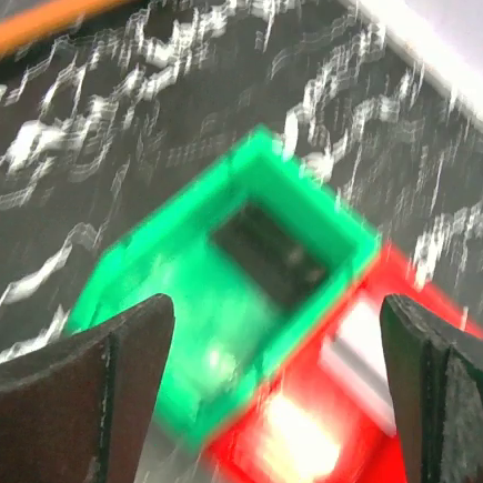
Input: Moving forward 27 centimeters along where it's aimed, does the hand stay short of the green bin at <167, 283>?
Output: No.
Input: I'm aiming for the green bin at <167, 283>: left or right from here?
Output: Left.
